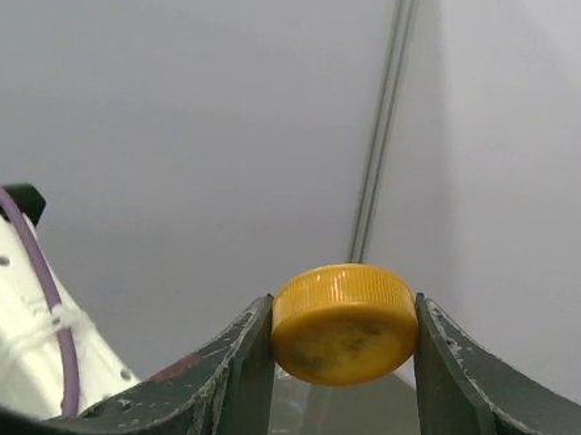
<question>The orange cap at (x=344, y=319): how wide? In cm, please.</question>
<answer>3.5 cm.</answer>
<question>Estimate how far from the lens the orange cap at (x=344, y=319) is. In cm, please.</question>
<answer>11.7 cm.</answer>
